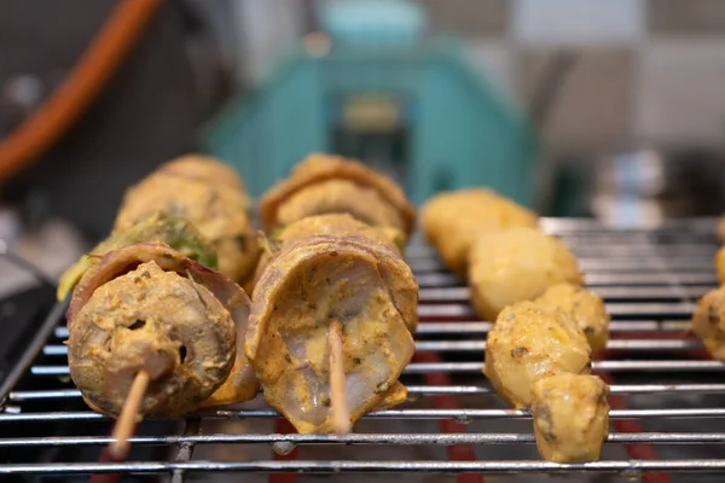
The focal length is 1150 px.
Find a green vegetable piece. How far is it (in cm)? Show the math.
Position in the image: (140, 234)
Edges: (61, 277), (198, 232)
Size in pixels = √((198 - 61)² + (277 - 232)²) = 144 px
Real size ≈ 4.3 cm
Depth = focal length · real size / size in pixels = 1150 · 4.3 / 144 = 34.3 cm
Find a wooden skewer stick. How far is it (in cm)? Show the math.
Position in the image: (337, 380)
Edges: (334, 320), (342, 434)
Size in pixels = √((342 - 334)² + (434 - 320)²) = 114 px
Real size ≈ 2.8 cm
Depth = focal length · real size / size in pixels = 1150 · 2.8 / 114 = 28.2 cm
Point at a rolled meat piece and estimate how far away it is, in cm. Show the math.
Position in the image: (311, 318)
Edges: (299, 429), (364, 238)
Size in pixels = √((364 - 299)² + (429 - 238)²) = 202 px
Real size ≈ 5.5 cm
Depth = focal length · real size / size in pixels = 1150 · 5.5 / 202 = 31.3 cm
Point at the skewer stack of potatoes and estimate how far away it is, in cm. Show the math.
Position in the image: (529, 316)
Edges: (467, 191), (597, 459)
Size in pixels = √((597 - 467)² + (459 - 191)²) = 298 px
Real size ≈ 9.0 cm
Depth = focal length · real size / size in pixels = 1150 · 9.0 / 298 = 34.7 cm
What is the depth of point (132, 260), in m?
0.32
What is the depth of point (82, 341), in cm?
29.9
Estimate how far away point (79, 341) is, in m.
0.30
